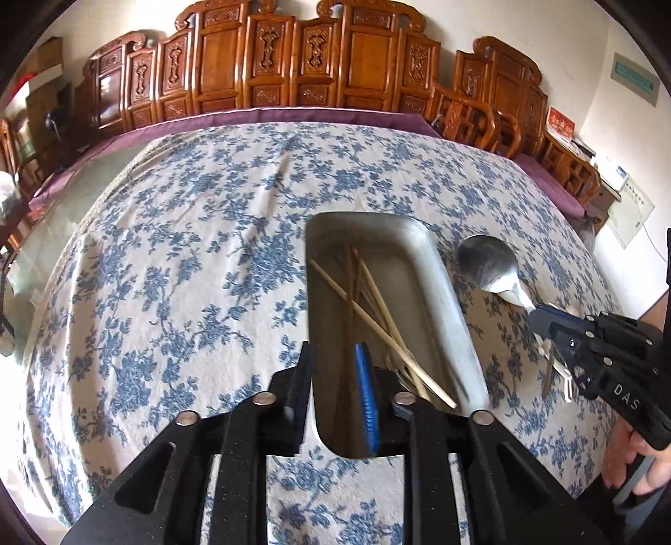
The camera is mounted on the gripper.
Q1. what's the gap in depth from the spoon at <487, 260> to the metal tray at <445, 294>
I need it in cm. Number only.
A1. 4.9

Q2. I'm wondering how far the dark brown chopstick at <348, 289> is from the metal tray at <445, 294>. I need it in cm. Number only.
A2. 9.3

Q3. please estimate depth for pixel <168, 162>
I need it in cm. Number only.
A3. 39.9

Q4. How much distance separates the camera from the dark brown chopstick at <348, 289>, in cm? Number only.
A4. 25.3

Q5. Ranking pixel <311, 299> and pixel <205, 150> by distance from the camera, which comes out farther?
A5. pixel <205, 150>

